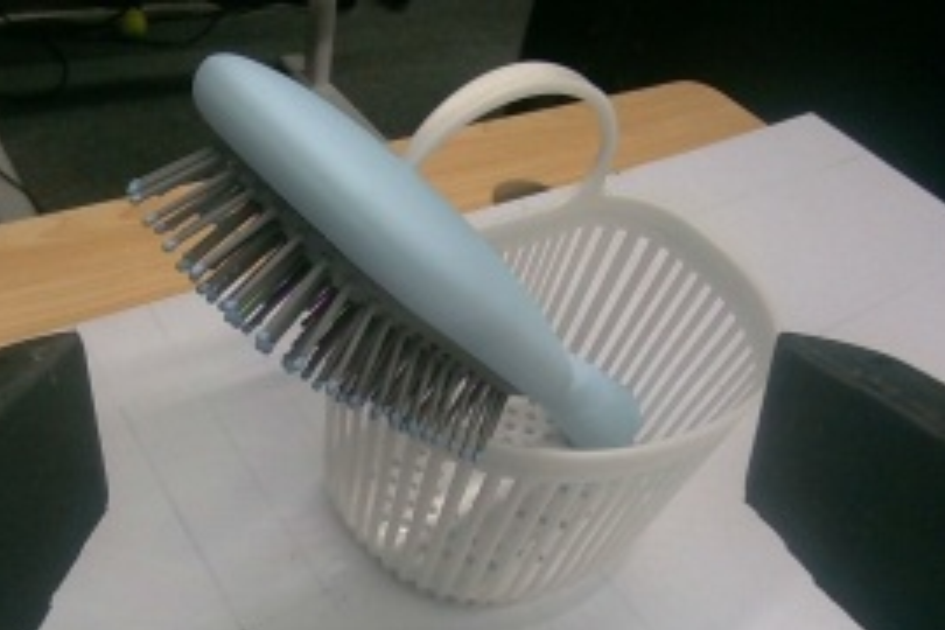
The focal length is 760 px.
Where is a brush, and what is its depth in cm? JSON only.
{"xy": [334, 257], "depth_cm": 12.5}
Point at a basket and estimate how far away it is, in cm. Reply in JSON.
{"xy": [495, 530], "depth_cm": 21.1}
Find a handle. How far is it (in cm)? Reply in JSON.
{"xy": [526, 78], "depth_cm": 20.1}
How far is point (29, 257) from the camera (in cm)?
35.5
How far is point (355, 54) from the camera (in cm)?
184.6
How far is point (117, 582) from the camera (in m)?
0.242
